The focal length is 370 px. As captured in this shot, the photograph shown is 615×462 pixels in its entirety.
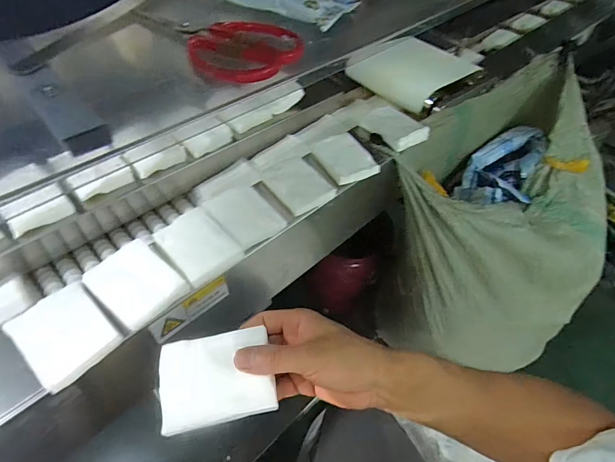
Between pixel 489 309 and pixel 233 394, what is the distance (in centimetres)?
70.2

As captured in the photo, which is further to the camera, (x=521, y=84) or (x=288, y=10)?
(x=521, y=84)

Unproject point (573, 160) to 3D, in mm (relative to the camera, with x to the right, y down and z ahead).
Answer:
(625, -165, 877)

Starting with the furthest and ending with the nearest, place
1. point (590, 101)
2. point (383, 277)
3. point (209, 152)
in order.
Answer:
point (590, 101)
point (383, 277)
point (209, 152)

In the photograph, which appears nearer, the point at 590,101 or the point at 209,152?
the point at 209,152

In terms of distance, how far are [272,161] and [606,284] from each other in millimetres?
1533

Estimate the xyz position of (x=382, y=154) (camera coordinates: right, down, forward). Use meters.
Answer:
(0.123, -0.125, 0.613)

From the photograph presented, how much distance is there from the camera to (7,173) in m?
0.528

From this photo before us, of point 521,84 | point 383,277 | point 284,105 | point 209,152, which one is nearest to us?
point 209,152

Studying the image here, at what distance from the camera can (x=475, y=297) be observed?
81.9cm

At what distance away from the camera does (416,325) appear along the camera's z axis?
0.987m

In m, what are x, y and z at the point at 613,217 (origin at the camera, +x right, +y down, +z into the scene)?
(1.252, -0.057, 1.527)

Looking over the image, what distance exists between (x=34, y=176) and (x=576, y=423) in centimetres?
72.1

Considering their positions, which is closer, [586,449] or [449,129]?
[586,449]

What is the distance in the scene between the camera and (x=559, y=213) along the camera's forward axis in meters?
0.869

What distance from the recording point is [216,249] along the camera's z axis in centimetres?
45.8

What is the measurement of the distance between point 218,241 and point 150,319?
11.8 centimetres

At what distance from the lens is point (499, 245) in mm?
742

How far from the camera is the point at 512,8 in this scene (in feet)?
3.993

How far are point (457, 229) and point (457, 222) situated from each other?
15 mm

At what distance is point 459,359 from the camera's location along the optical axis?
0.949m

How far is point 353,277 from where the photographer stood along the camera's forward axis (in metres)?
1.217

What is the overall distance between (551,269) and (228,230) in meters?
0.678
